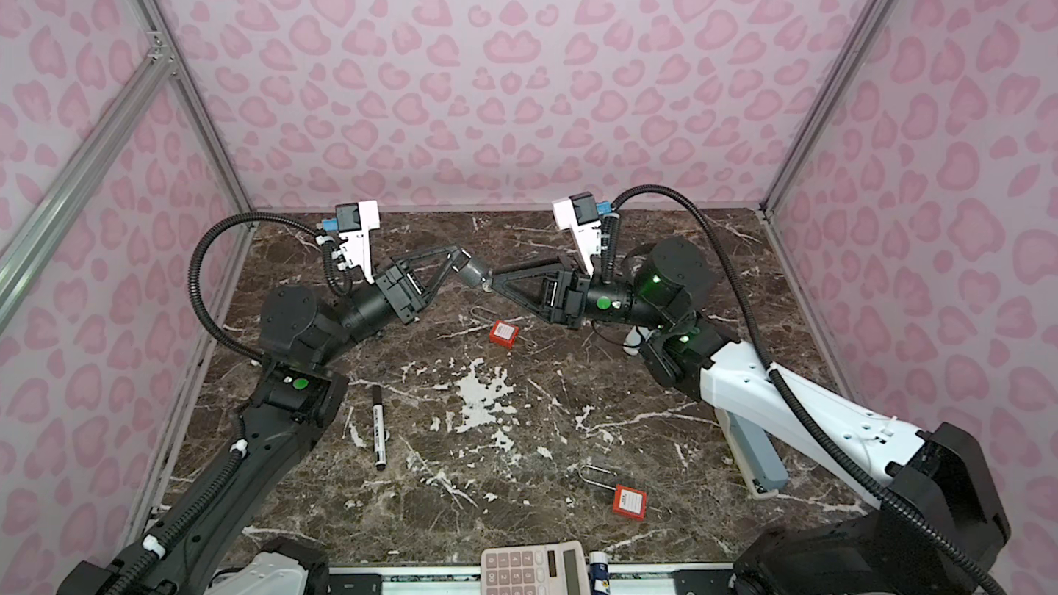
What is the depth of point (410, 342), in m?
1.016
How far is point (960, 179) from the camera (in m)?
0.796
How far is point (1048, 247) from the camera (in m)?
0.670
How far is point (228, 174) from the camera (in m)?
1.161
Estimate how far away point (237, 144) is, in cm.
112.8
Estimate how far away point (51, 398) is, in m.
0.723
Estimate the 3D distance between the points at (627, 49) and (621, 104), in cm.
11.7
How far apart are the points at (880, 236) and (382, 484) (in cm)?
93.8
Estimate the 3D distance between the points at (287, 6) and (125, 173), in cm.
37.8
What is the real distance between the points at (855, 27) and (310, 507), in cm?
119.4
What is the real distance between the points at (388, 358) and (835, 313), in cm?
86.5
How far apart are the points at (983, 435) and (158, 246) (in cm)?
130.4
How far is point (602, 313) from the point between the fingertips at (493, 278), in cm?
12.9
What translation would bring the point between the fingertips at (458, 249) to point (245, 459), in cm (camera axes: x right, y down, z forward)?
-18.6, 19.2, -14.6
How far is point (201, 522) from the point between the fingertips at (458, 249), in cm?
35.9
